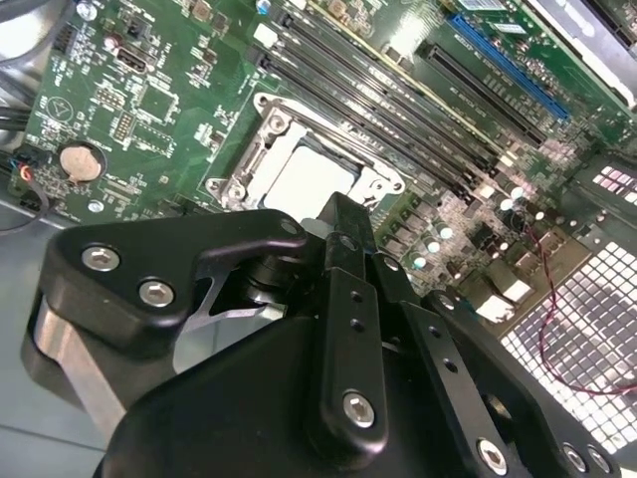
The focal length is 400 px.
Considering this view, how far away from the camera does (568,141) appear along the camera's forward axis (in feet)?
0.791

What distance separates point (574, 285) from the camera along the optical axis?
24.3cm

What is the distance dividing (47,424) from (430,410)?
14.5cm

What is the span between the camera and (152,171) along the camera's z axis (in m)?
0.224

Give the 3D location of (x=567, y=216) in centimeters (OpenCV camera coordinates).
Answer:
(16.6, -1.3, 25.8)

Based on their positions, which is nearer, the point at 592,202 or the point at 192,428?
the point at 192,428

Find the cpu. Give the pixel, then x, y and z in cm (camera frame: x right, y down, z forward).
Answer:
(309, 179), at (-0.5, -3.2, 22.7)

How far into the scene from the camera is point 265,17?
189 mm

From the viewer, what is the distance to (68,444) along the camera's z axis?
0.145 m

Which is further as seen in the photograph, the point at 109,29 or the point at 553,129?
the point at 553,129

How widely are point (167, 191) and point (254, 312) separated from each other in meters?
0.145

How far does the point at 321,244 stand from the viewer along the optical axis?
0.126m

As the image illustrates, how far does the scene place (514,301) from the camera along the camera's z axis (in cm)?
26.7

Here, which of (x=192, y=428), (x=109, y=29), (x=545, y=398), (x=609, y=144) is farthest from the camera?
(x=609, y=144)

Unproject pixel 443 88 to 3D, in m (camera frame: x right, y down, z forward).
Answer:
(0.070, -0.082, 0.217)

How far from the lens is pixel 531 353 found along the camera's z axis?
0.813ft

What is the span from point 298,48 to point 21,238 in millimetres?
175

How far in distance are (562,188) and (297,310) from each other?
0.747 ft
